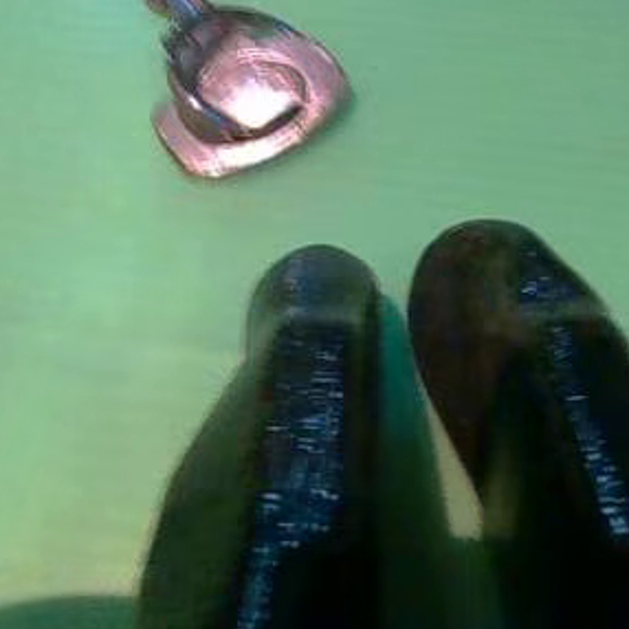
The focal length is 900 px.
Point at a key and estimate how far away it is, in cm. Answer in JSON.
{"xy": [258, 86], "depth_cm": 12.3}
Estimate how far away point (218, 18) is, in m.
0.129
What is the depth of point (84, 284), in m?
0.115
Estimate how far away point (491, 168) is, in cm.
12.2
